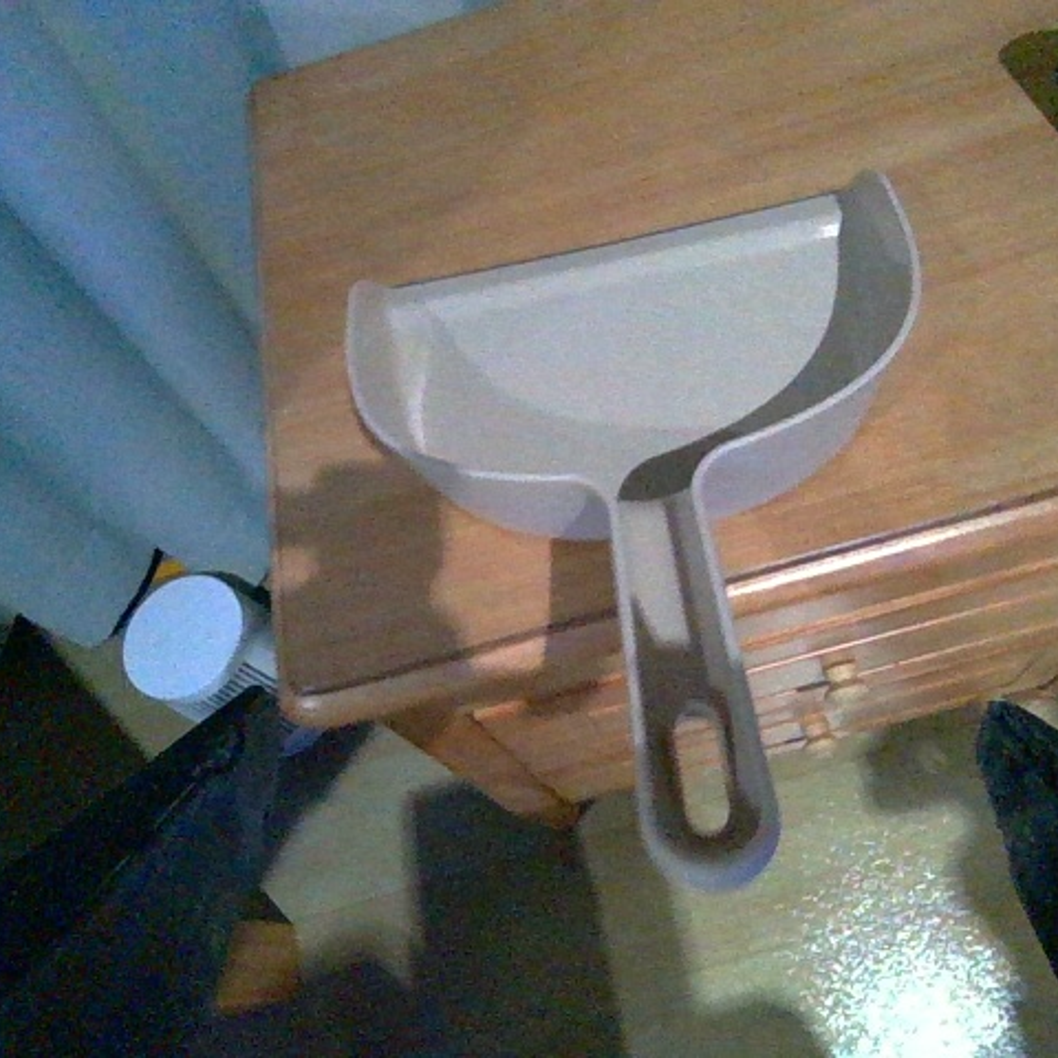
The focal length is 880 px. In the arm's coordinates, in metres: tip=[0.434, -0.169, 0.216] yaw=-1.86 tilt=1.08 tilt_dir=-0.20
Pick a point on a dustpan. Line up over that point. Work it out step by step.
Dustpan: at (618, 364)
Spot straight below the gripper: (689, 1027)
Offset right in the picture ≈ -0.010 m
Offset up in the picture ≈ 0.229 m
Picture right, in the arm's axes = (cos(yaw), sin(yaw)) = (cos(-1.86), sin(-1.86)) = (-0.285, -0.958)
Picture up, in the arm's axes = (-sin(yaw), cos(yaw)) = (0.958, -0.285)
Move = offset right × picture right + offset up × picture up = -0.010 × (-0.285, -0.958) + 0.229 × (0.958, -0.285) = (0.222, -0.056) m
Goal = tip + move = (0.434, -0.169) + (0.222, -0.056) = (0.656, -0.225) m
Length of the move = √(0.222² + (-0.056)²) = 0.229 m
Lined up to begin with (within 0.02 m)? 0.229 ≥ 0.02, so no
